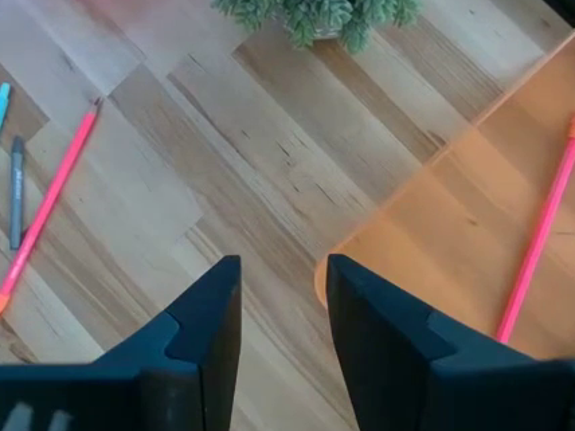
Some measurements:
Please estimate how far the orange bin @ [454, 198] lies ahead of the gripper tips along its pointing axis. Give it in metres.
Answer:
Estimated 0.193 m.
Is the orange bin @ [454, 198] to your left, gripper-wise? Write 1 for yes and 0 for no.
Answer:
0
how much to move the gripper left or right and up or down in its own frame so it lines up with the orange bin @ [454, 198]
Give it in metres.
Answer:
Move the gripper 0.136 m right and 0.053 m down.
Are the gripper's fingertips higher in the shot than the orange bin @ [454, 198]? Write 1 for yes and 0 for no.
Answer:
0.
